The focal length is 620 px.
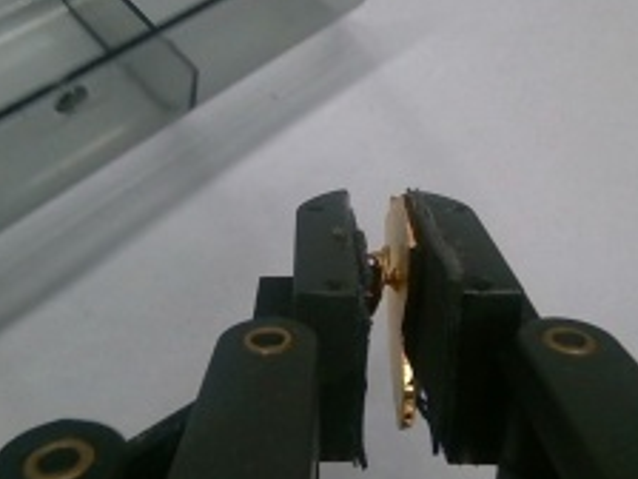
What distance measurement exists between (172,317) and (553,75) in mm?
135

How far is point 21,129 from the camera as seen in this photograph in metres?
0.103

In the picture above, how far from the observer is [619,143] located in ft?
0.603

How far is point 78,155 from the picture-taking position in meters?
0.123

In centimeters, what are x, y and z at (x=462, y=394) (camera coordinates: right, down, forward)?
(1.8, 2.0, 7.9)

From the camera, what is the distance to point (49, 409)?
12.3 centimetres

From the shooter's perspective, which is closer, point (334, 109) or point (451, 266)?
point (451, 266)

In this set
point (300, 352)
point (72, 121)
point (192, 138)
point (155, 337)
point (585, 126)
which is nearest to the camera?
point (300, 352)

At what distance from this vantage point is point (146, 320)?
0.134 meters

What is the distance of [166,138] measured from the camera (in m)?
0.153

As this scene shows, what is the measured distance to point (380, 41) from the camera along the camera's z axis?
0.593ft

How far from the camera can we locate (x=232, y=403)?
0.206ft

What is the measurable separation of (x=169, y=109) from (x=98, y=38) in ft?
0.130

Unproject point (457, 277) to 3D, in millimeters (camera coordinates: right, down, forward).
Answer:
(18, 5, 80)

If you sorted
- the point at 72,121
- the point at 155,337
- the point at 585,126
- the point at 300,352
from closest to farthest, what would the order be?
1. the point at 300,352
2. the point at 72,121
3. the point at 155,337
4. the point at 585,126

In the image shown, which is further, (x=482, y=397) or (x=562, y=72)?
(x=562, y=72)

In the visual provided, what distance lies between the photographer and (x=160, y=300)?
13.7 cm

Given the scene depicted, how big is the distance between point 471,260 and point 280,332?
0.028 meters

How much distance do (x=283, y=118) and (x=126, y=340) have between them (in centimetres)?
6.9

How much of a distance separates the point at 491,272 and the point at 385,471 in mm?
69

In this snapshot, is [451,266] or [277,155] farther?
[277,155]

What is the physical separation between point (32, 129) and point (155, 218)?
0.043 m

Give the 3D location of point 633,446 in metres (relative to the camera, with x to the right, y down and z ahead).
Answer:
(0.028, 0.019, 0.056)
